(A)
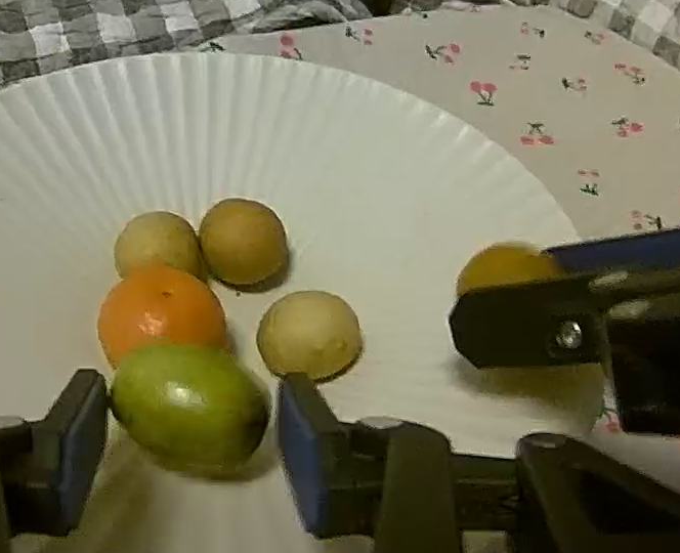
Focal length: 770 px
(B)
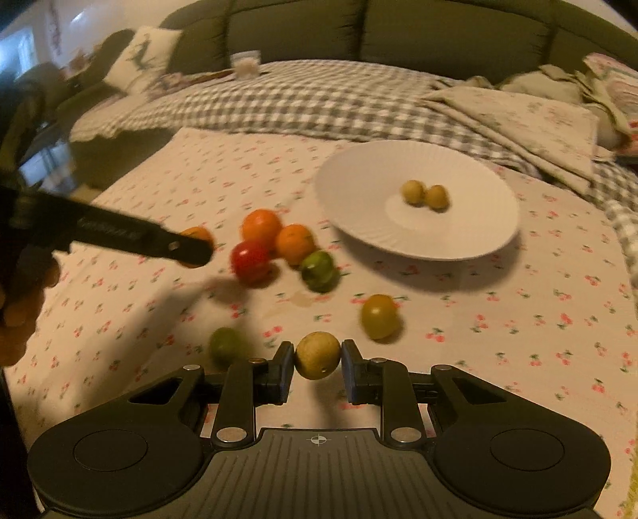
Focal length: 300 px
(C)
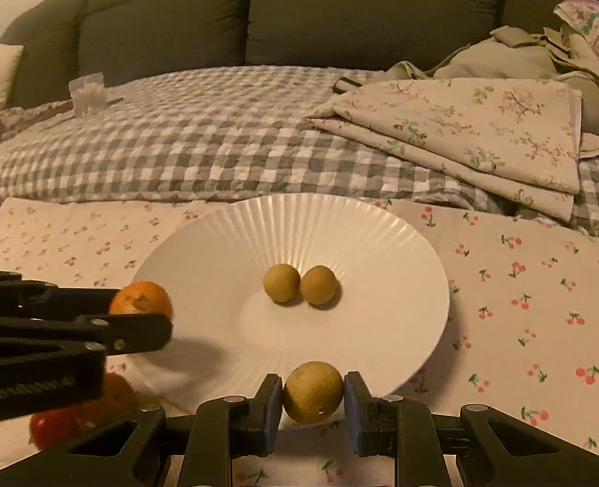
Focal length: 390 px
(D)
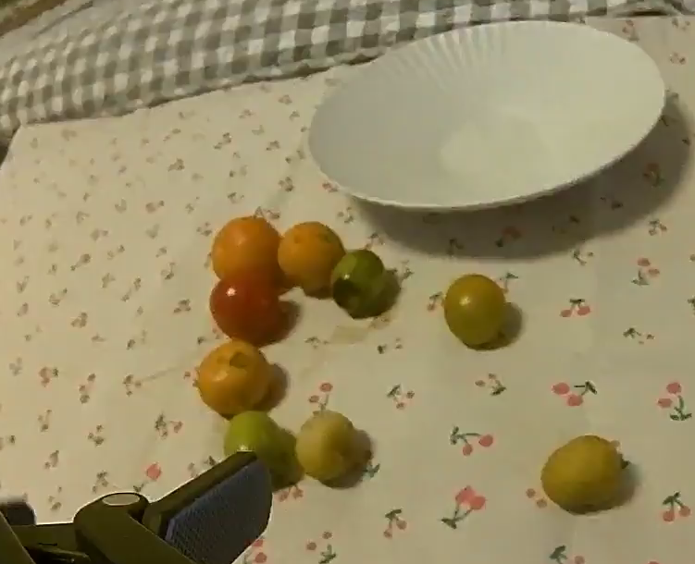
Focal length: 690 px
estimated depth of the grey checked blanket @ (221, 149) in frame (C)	426 millimetres
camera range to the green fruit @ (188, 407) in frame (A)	159 millimetres
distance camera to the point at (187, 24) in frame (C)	861 millimetres
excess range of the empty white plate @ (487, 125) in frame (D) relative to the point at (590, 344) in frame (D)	150 millimetres
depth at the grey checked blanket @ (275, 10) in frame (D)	591 millimetres
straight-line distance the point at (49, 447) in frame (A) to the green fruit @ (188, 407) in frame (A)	56 millimetres
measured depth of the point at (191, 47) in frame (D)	617 millimetres
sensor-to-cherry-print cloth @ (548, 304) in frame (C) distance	236 millimetres
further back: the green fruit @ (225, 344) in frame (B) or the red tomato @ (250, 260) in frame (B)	the red tomato
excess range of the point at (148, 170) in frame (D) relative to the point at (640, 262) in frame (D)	236 millimetres
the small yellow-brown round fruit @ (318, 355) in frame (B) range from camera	129 millimetres
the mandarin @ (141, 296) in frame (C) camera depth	183 millimetres
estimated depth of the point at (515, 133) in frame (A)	323 millimetres
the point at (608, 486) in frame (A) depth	90 millimetres
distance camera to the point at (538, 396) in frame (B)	160 millimetres
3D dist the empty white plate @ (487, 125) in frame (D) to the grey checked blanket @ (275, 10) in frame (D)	265 millimetres
